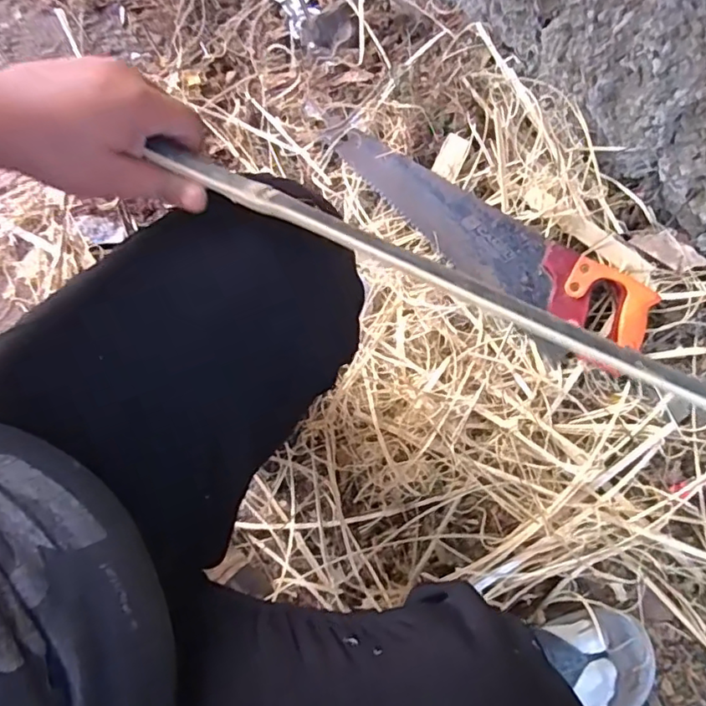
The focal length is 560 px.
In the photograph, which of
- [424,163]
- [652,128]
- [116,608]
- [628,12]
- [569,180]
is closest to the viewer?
[116,608]

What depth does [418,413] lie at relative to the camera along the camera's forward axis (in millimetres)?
711

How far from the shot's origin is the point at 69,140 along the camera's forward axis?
346 mm

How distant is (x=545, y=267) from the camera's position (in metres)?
0.675

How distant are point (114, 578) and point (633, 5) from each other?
27.04 inches

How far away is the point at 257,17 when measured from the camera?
3.113ft

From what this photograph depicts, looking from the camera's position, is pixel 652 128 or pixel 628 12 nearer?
pixel 628 12

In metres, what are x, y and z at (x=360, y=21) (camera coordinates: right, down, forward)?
(0.018, -0.492, 0.811)

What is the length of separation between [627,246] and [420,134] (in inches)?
12.25

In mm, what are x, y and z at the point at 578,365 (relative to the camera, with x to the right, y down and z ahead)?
(288, 14, 674)

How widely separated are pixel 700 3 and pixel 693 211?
0.249 m

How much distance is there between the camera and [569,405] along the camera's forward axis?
687 mm

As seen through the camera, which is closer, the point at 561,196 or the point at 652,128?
the point at 652,128

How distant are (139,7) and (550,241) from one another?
32.68 inches

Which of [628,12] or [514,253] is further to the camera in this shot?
[514,253]

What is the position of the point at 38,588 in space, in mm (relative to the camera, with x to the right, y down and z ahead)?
(-143, 108, 288)

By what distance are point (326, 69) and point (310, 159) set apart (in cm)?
14.1

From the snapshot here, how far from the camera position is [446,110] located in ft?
2.378

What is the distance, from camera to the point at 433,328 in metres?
0.735

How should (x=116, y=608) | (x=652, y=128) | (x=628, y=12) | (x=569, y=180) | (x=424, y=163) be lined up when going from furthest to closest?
(x=424, y=163)
(x=569, y=180)
(x=652, y=128)
(x=628, y=12)
(x=116, y=608)

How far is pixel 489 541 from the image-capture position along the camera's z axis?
0.676 metres

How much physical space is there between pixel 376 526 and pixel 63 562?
0.484 metres

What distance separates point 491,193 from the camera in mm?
723
